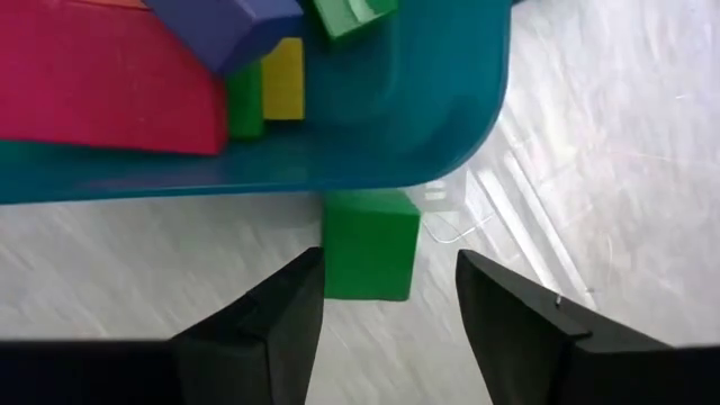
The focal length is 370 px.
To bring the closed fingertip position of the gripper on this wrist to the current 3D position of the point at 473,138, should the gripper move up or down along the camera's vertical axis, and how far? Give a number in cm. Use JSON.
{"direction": "up", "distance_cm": 3.2}

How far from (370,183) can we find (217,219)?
0.088 m

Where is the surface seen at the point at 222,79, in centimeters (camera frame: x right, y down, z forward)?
(-3.3, -3.0, 8.8)

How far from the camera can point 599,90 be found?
0.140 m

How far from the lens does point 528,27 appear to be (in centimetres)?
13.1

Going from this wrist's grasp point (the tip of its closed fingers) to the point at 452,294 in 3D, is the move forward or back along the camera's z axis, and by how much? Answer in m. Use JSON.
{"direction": "forward", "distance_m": 0.050}

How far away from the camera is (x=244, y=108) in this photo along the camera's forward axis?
98mm

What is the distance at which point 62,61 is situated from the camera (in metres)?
0.079

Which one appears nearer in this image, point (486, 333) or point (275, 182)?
point (275, 182)

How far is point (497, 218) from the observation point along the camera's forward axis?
15.0cm

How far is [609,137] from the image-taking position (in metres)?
0.145

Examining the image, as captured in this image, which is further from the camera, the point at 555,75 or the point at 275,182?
the point at 555,75

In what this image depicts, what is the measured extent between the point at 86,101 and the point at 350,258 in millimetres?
80

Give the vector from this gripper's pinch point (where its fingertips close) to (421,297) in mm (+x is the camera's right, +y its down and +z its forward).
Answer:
(17, 22, 49)

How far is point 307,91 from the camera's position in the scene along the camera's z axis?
128 millimetres

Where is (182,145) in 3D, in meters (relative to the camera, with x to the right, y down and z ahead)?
(-0.042, -0.014, 0.086)

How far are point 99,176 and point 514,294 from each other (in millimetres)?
92

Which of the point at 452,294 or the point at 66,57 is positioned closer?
the point at 66,57

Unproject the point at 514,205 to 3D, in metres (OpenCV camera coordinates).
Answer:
(0.064, 0.001, 0.150)

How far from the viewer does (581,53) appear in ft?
0.443

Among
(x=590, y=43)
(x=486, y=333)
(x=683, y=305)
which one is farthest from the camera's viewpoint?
(x=683, y=305)

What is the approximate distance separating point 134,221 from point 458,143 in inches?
4.87

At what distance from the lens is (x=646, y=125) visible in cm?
14.5

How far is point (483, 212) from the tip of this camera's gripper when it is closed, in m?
0.059

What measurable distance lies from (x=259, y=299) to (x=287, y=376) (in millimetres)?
15

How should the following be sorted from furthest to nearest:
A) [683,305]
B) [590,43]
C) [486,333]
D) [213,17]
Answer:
[683,305]
[590,43]
[486,333]
[213,17]

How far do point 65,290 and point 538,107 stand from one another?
0.198 metres
